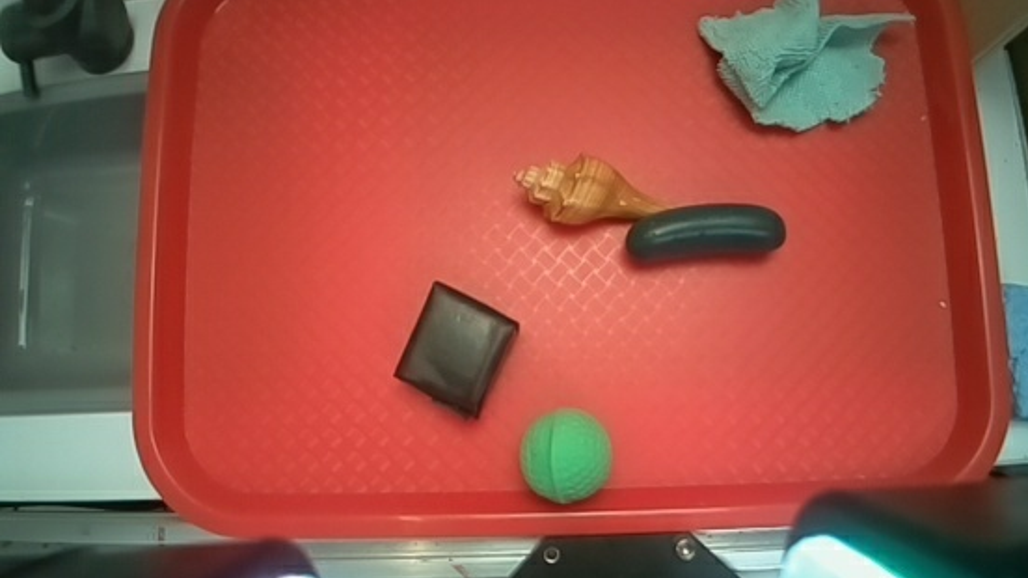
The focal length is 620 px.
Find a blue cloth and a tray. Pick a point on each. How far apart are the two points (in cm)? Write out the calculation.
Blue cloth: pixel (801, 60), depth ≈ 28.6 cm
Tray: pixel (338, 133), depth ≈ 30.3 cm
Offset in the image plane ≈ 22.9 cm
Depth offset = 30.3 − 28.6 = 1.7 cm
Straight-line distance = √(offset in the image plane² + depth offset²) = √(22.9² + 1.7²) = 23.0 cm
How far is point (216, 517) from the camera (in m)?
0.277
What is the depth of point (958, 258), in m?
0.295
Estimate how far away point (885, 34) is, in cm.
30.9
